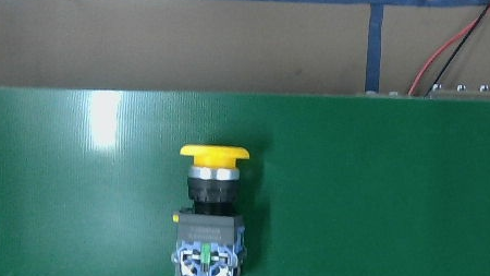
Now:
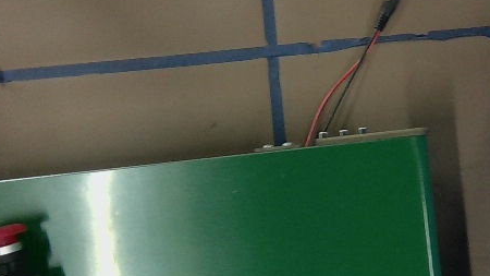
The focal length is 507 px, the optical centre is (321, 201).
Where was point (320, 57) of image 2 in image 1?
[431, 12]
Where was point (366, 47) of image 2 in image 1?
[485, 7]
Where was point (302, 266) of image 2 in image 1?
[392, 240]
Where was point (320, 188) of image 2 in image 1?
[428, 149]
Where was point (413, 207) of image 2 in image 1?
out of view
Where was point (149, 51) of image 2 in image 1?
out of view
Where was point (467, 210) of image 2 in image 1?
out of view
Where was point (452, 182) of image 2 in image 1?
out of view
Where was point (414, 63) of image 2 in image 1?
out of view
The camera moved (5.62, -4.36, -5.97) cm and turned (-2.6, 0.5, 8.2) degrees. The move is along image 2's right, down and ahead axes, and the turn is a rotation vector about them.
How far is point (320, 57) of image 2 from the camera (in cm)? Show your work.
Same point in image 1: (431, 12)
Lens distortion: small
Corrected for the turn = (431, 12) rotated by (2.6, -0.5, -8.2) degrees = (398, -28)
Shift in y = -28 - 57 = -85 px
Pixels from centre = -28 - 201 = -229 px
Depth = (focal length * move down - pixels from centre * move ahead) / shift = (507 * (-4.36) - (-229) * (-5.97)) / (-85) = (-2210.52 - 1367.13) / (-85) = -3577.65 / (-85) = 42.1 cm
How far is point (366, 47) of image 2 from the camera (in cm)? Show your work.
Same point in image 1: (485, 7)
Lens distortion: small
Corrected for the turn = (485, 7) rotated by (2.6, -0.5, -8.2) degrees = (452, -41)
Shift in y = -41 - 47 = -88 px
Pixels from centre = -41 - 201 = -242 px
Depth = (focal length * move down - pixels from centre * move ahead) / shift = (507 * (-4.36) - (-242) * (-5.97)) / (-88) = (-2210.52 - 1444.74) / (-88) = -3655.26 / (-88) = 41.5 cm
